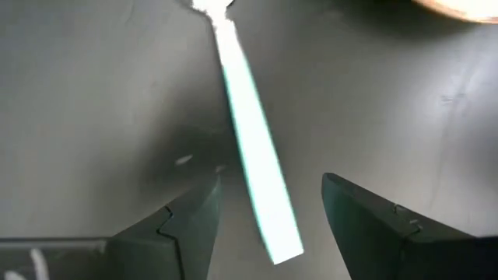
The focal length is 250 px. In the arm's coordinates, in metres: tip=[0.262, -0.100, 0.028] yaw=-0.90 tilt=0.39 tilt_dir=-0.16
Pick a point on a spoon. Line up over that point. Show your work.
Spoon: at (270, 201)
Going straight down, the gripper lands at: (251, 171)
Offset right in the picture ≈ 0.011 m
Offset up in the picture ≈ -0.019 m
Picture right, in the arm's axes = (cos(yaw), sin(yaw)) = (cos(-0.90), sin(-0.90)) = (0.622, -0.783)
Picture up, in the arm's axes = (-sin(yaw), cos(yaw)) = (0.783, 0.622)
Move = offset right × picture right + offset up × picture up = 0.011 × (0.622, -0.783) + (-0.019) × (0.783, 0.622) = (-0.008, -0.020) m
Target = tip + move = (0.262, -0.100) + (-0.008, -0.020) = (0.254, -0.120) m
Length of the move = √((-0.008)² + (-0.020)²) = 0.022 m
Lined up already (within 0.02 m)? 0.022 ≥ 0.02, so no
